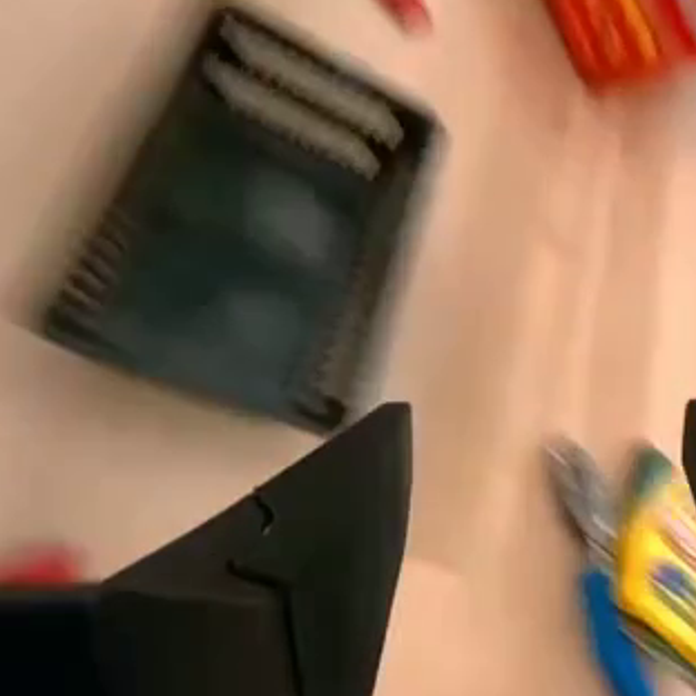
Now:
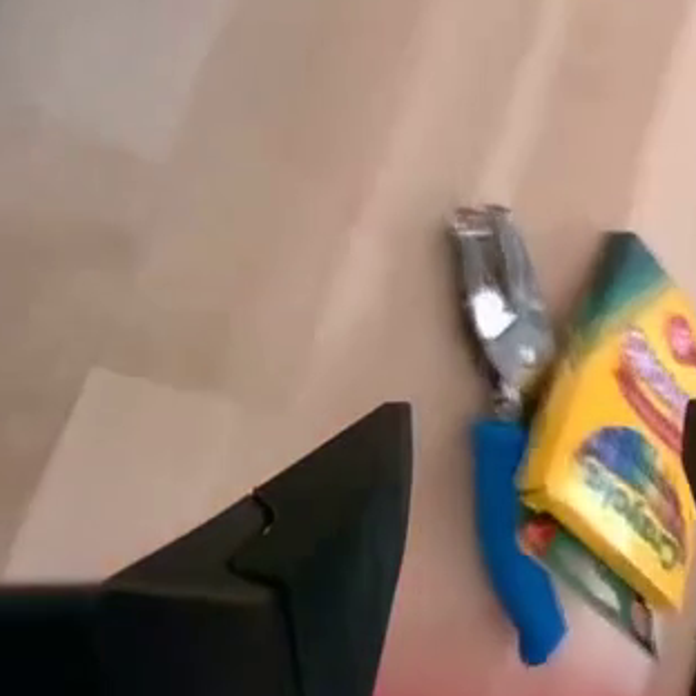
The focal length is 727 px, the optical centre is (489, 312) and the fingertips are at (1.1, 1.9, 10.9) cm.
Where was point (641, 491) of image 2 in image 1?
[691, 605]
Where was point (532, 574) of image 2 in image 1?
[630, 662]
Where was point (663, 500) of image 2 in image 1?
out of view
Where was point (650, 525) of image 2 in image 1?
out of view
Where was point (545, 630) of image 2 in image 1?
out of view
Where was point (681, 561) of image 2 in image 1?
out of view
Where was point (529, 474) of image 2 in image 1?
[620, 594]
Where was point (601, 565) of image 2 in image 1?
[675, 653]
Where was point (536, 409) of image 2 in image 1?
[615, 559]
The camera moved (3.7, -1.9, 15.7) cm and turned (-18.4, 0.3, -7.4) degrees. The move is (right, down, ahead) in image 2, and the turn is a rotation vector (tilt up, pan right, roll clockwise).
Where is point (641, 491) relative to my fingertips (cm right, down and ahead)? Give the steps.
Match in image 1: (691, 605)
Lens distortion: small
With the camera's turn undone = (691, 605) rotated by (18.4, -0.3, 7.4) degrees = (650, 378)
Disparity in y = 378 - 491 = -113 px
Pixels from centre = 378 - 312 = 66 px
Depth = (focal length * move down - pixels from centre * move ahead) / disparity = (727 * (-1.9) - 66 * 15.7) / (-113) = (-1381.3 - 1036.2) / (-113) = -2417.5 / (-113) = 21.4 cm
Right of the camera = (x - centre x) * depth / focal length = (641 - 489) * 21.4 / 727 = 4.5 cm
Down from the camera = (y - centre y) * depth / focal length = (491 - 312) * 21.4 / 727 = 5.3 cm
From the fingertips = (right, down, depth) - fingertips = (4.5, 5.3, 21.4) - (1.1, 1.9, 10.9) = (3.4, 3.4, 10.5) cm
Between the fingers? no
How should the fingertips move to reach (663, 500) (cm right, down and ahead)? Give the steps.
Match in image 1: out of view, so can't triangulate
Depth: about 22.3 cm
Right of the camera = (x - centre x) * depth / focal length = (663 - 489) * 22.3 / 727 = 5.3 cm
Down from the camera = (y - centre y) * depth / focal length = (500 - 312) * 22.3 / 727 = 5.8 cm
From the fingertips = (right, down, depth) - fingertips = (5.3, 5.8, 22.3) - (1.1, 1.9, 10.9) = (4.2, 3.9, 11.4) cm
Between the fingers? no
